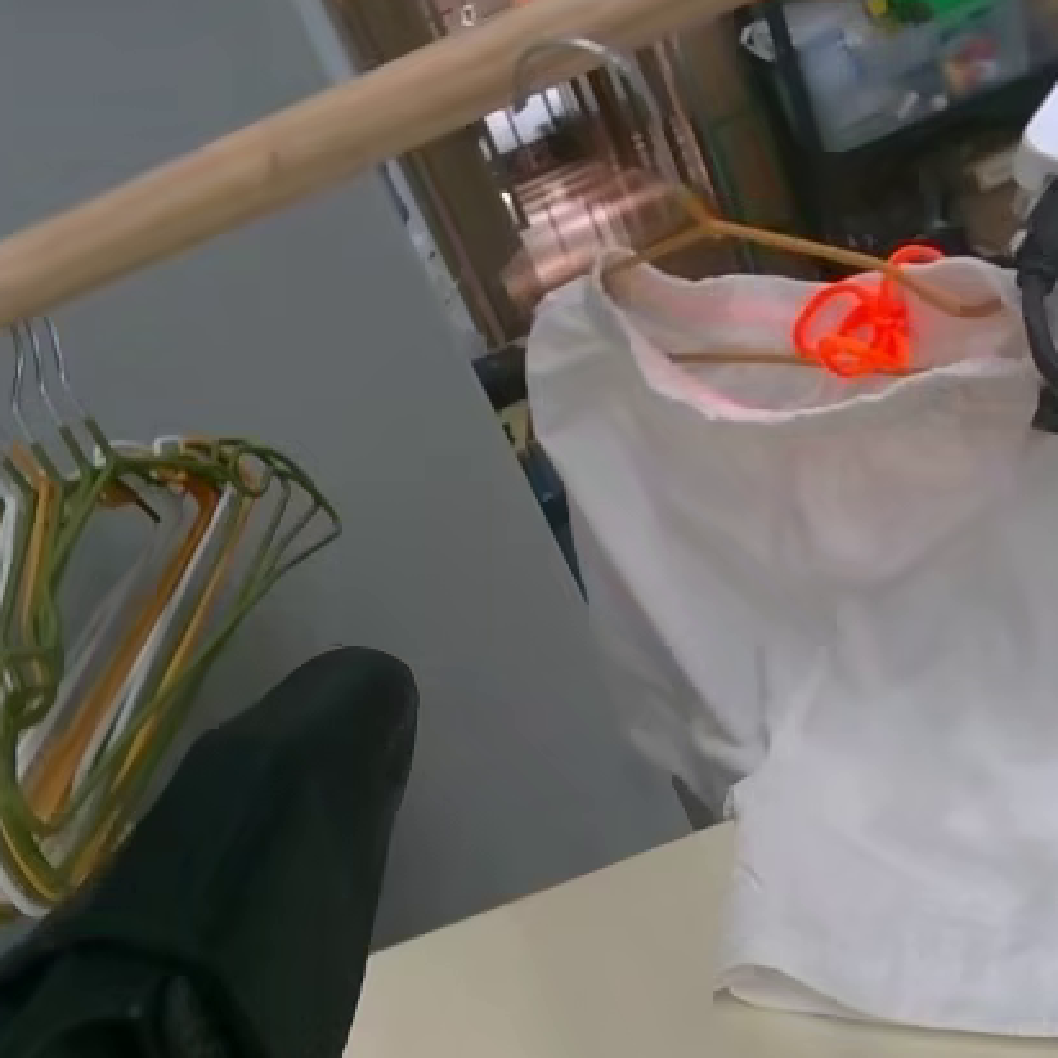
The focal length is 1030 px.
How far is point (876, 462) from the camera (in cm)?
40.2
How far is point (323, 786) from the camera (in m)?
0.077
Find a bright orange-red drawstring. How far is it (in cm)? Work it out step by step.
Location: (868, 341)
Edges: (852, 279), (852, 377)
Size in the image = 377 − 279 = 98 px
True size ≈ 3.7 cm
Distance from the camera = focal length × true size / size in the image = 1030 × 3.7 / 98 = 38.9 cm
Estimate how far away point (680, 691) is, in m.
0.477
